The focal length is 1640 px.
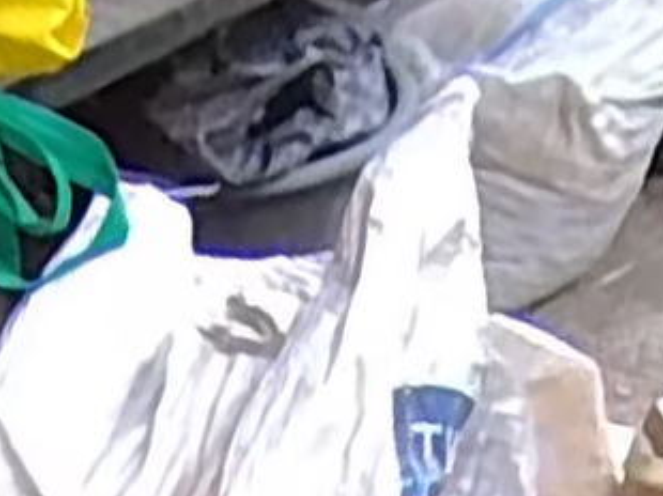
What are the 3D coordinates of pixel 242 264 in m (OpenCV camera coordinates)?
(-0.050, 0.009, 0.927)

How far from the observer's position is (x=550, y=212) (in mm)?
1172

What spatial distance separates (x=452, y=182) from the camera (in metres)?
0.80

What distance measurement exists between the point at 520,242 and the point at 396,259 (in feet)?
1.41

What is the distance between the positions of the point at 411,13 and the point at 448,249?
1.245ft

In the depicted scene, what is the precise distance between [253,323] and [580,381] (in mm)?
220

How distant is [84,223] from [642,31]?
468 mm

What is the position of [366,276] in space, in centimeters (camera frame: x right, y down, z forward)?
(1.6, 1.3, 74.8)

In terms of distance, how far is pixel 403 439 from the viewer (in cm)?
74.1

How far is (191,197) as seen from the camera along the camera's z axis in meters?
0.89

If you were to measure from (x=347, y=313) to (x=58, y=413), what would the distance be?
0.15 metres

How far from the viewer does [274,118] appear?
0.95 meters

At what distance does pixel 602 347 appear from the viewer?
120.7 centimetres

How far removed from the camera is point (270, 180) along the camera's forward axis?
3.210 ft

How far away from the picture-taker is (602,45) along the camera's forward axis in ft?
3.71

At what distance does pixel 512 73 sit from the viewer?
44.49 inches

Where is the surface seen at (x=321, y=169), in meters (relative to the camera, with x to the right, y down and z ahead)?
(-0.006, -0.047, 0.991)
